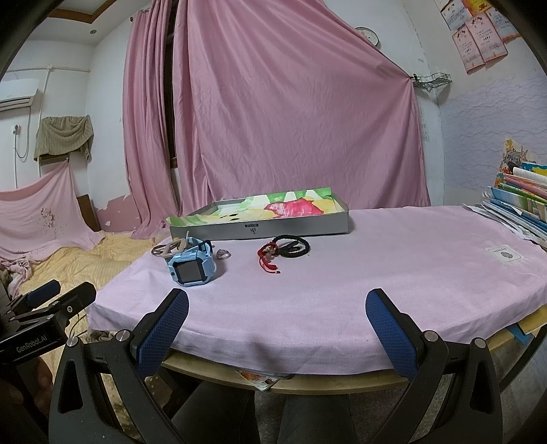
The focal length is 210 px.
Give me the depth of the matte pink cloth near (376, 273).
The depth is 218 mm.
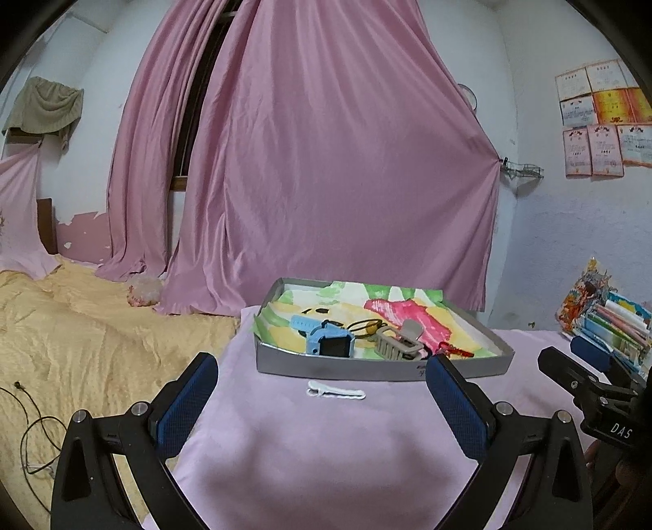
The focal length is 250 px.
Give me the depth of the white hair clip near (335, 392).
The depth is 224 mm.
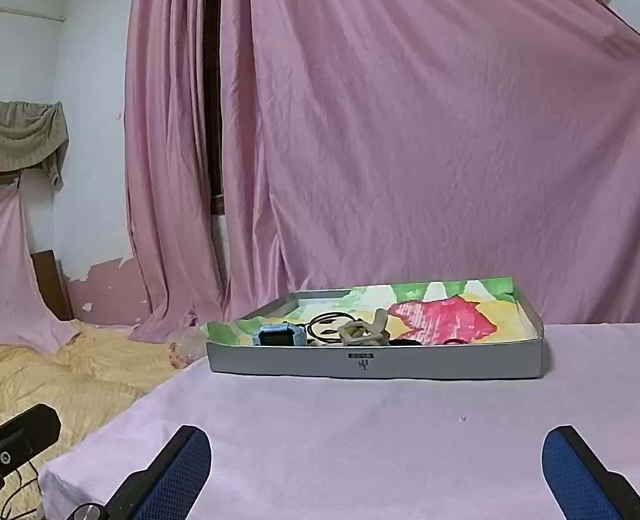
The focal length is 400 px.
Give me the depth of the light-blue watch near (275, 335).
The depth is 404 mm.
